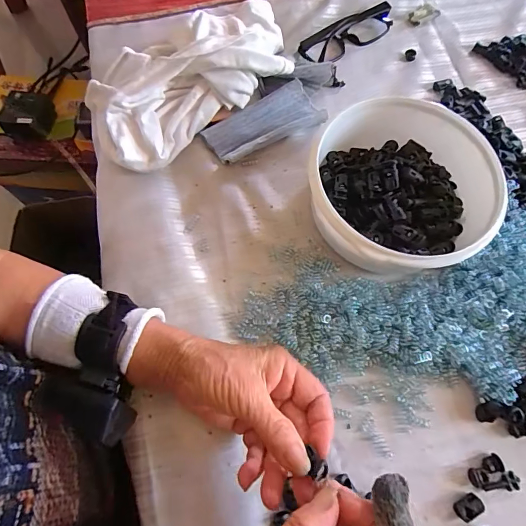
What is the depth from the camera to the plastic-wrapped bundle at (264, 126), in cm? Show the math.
Edge pixels: (214, 154), (311, 99)
Real size across the line of sight ≈ 12.2 cm
Size in the image = √((311 - 214)² + (154 - 99)²) = 112 px
Focal length ≈ 380 px
Distance = focal length · real size / size in the image = 380 · 12.2 / 112 = 41.4 cm
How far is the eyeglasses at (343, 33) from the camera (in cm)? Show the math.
Edge pixels: (297, 53), (391, 7)
Real size across the line of sight ≈ 12.9 cm
Size in the image = √((391 - 297)² + (53 - 7)²) = 105 px
Distance = focal length · real size / size in the image = 380 · 12.9 / 105 = 46.7 cm
